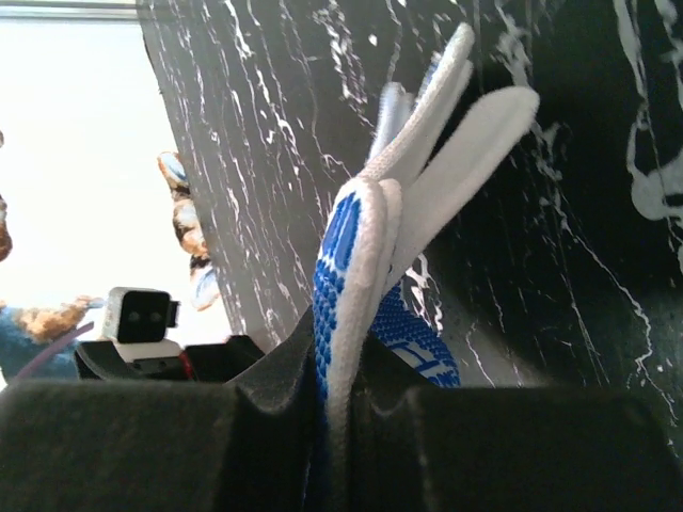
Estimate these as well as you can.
Comparing the surface at 22,460 with the surface at 83,362, the object at greater depth is the surface at 83,362.
Measured from the camera, the glove at pixel 353,244 is 9.0 centimetres away.
The image puts the surface at 222,198 at a depth of 53.5 centimetres.
